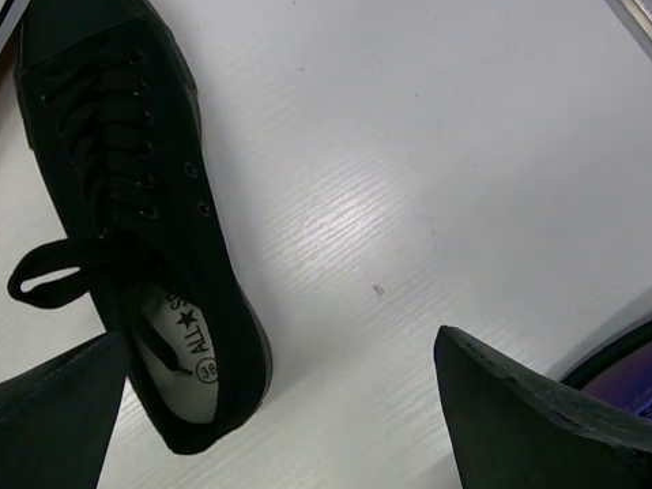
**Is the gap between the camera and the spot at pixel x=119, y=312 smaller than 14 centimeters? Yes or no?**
No.

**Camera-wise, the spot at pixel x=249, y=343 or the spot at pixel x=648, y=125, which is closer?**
The spot at pixel x=249, y=343.

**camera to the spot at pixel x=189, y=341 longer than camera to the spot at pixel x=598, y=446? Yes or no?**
Yes.

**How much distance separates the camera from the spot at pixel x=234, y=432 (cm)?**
28.0 centimeters.

